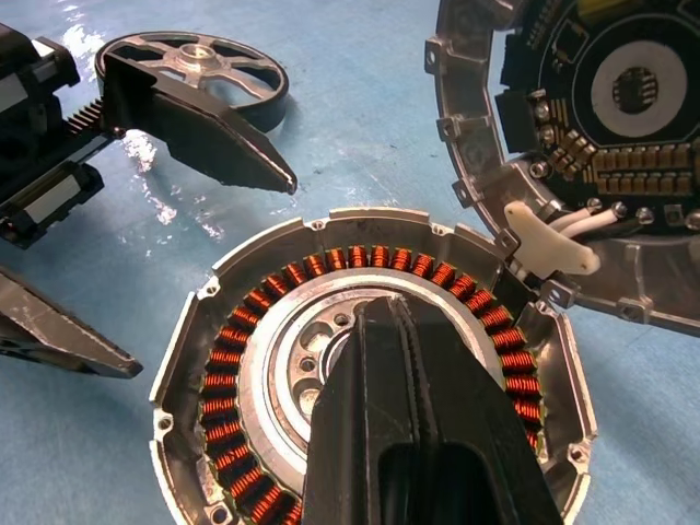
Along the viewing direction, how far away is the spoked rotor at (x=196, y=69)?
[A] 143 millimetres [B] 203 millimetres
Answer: [B]
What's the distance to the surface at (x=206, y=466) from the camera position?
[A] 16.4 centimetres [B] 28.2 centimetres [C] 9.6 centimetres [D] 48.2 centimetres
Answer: [C]
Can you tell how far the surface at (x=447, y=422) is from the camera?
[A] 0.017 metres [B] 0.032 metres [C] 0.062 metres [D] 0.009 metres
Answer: [C]
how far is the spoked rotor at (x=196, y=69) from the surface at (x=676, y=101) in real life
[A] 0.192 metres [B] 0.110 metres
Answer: [A]
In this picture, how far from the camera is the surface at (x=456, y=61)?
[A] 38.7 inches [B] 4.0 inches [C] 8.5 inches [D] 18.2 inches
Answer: [B]
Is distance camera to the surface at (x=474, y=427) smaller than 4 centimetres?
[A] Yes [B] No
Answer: [B]
